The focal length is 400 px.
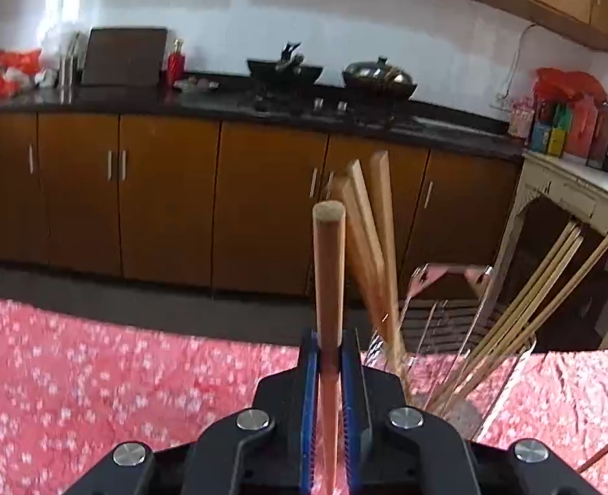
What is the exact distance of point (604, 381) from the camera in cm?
43.8

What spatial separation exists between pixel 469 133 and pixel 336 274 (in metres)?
1.91

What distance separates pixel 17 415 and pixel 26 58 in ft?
6.45

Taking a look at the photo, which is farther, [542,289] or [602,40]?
[602,40]

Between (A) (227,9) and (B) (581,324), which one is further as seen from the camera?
(A) (227,9)

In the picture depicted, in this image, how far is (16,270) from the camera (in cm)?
147.7

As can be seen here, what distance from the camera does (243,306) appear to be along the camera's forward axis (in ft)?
5.17

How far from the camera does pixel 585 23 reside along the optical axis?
131.5 centimetres

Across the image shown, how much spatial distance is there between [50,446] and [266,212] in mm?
1219

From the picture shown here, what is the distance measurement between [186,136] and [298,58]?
0.48m

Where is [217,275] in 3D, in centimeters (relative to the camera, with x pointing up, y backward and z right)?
(-11.0, -155.4, -33.9)

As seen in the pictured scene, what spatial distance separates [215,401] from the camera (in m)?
0.37

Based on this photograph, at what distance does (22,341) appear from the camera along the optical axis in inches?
14.51

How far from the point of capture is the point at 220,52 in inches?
66.59

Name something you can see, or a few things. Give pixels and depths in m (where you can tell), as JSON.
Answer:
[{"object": "wire utensil holder", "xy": [452, 357]}, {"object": "red floral tablecloth", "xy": [39, 402], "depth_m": 0.308}, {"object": "wooden chopstick", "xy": [329, 285], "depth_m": 0.101}]

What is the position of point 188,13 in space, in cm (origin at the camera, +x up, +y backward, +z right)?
(109.0, -160.0, -56.3)

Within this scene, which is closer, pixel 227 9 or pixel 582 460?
pixel 582 460

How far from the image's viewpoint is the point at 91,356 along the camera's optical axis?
383mm
